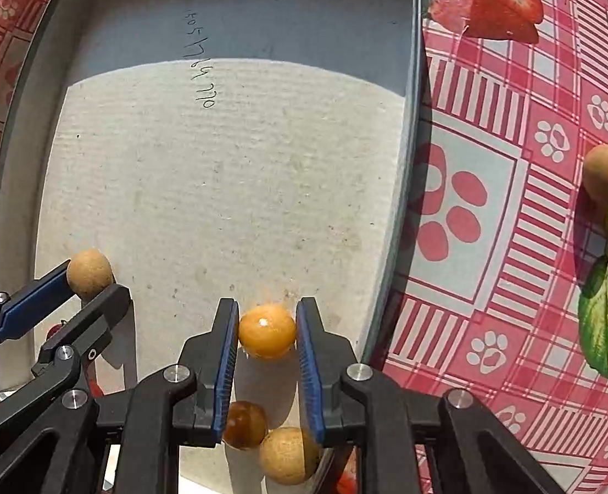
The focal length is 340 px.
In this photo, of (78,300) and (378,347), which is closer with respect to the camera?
(378,347)

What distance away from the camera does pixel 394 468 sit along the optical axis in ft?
0.170

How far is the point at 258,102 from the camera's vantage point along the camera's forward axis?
132 millimetres

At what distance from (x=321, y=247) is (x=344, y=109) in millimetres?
56

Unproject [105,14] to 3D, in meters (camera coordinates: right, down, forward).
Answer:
(-0.122, -0.147, 0.148)

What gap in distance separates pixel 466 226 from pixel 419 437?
0.274 ft

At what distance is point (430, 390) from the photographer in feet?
0.419

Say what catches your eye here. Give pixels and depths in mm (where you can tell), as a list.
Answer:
- brownish fruit (244, 423): 123 mm
- tray wall (411, 69)
- tan fruit (288, 455): 115 mm
- red strawberry-print tablecloth (482, 201): 122 mm
- orange-yellow round fruit (268, 331): 116 mm

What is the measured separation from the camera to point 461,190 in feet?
0.403

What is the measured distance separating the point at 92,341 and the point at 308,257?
0.095m

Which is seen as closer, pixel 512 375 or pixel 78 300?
pixel 512 375

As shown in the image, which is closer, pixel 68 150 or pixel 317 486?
pixel 317 486

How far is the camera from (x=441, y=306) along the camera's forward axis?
126mm

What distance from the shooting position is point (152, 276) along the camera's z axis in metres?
0.145

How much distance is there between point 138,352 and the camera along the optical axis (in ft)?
0.490

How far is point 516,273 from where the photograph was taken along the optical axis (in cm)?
11.9

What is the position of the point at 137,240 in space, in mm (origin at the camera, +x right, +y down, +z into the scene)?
(-78, -2, 146)

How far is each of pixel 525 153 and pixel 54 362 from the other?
0.204m
